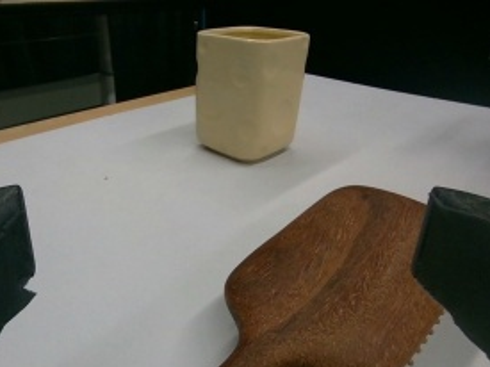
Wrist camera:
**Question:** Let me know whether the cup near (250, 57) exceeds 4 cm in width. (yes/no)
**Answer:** yes

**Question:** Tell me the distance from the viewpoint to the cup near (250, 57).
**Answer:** It's about 12.5 in away.

